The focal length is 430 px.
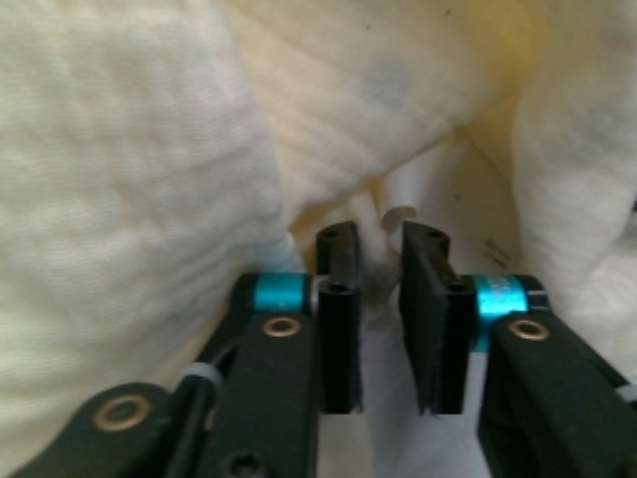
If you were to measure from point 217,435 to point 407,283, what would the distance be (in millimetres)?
53

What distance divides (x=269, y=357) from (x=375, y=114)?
0.221ft

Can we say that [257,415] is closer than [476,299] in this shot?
Yes

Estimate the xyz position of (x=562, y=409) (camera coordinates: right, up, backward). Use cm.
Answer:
(3.0, -2.1, -5.1)

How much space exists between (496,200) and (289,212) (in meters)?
0.06

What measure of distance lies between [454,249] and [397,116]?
0.04 m

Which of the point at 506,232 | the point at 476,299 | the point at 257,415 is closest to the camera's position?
the point at 257,415

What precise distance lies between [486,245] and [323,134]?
0.05 meters

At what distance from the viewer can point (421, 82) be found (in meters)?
0.12

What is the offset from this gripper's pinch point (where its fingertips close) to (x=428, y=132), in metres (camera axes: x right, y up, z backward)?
(0.015, 0.036, -0.002)

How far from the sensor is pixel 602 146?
79 millimetres

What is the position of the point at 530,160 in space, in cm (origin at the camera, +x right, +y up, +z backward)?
(4.4, 1.6, -8.7)

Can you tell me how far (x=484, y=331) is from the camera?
0.07 meters

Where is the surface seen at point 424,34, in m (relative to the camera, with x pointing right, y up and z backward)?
(0.031, 0.058, -0.122)

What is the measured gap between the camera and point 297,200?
101 millimetres

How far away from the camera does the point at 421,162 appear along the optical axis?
0.383 ft

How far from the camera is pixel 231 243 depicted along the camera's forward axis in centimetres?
8.6

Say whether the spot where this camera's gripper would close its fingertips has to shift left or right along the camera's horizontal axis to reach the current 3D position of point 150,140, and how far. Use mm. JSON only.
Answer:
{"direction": "left", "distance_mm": 43}

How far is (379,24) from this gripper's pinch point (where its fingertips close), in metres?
0.07

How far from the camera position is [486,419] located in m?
0.07

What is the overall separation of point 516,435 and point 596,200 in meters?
0.05

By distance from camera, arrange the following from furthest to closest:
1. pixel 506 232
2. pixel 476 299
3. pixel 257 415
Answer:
pixel 506 232 → pixel 476 299 → pixel 257 415

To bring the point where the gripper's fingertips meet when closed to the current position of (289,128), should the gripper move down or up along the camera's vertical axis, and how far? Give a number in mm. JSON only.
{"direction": "up", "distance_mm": 34}

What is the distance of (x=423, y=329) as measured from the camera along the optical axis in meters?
0.08

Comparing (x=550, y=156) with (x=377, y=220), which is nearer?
(x=550, y=156)

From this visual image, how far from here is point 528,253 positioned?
0.09 meters
